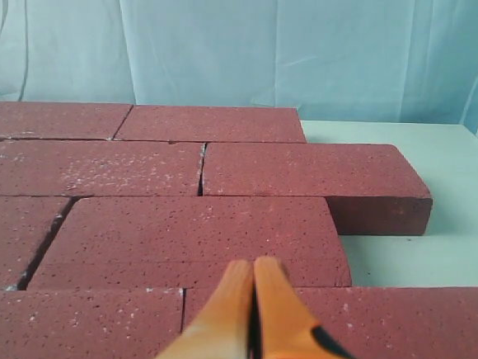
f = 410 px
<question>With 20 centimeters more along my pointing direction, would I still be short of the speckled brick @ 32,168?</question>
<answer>yes</answer>
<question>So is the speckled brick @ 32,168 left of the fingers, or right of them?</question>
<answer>left</answer>
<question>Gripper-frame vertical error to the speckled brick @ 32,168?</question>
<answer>down: 6.6 centimeters</answer>
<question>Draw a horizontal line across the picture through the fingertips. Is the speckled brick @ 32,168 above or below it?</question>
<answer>above</answer>
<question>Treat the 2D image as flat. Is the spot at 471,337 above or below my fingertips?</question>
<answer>below</answer>
